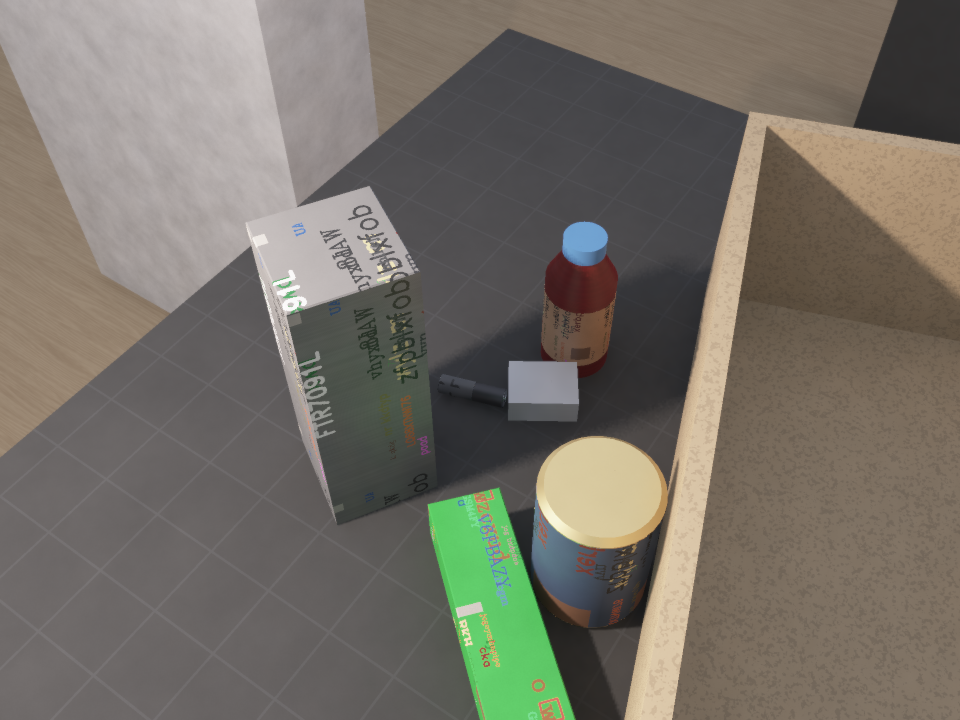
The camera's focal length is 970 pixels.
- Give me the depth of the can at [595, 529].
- 52.5 cm
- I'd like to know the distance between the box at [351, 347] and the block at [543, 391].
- 20.7 cm
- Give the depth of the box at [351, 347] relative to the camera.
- 52.9 cm
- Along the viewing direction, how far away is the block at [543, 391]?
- 69.8 cm
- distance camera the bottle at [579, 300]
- 66.7 cm
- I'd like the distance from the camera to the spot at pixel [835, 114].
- 239.7 cm
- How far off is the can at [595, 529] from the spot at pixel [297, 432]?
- 26.7 cm
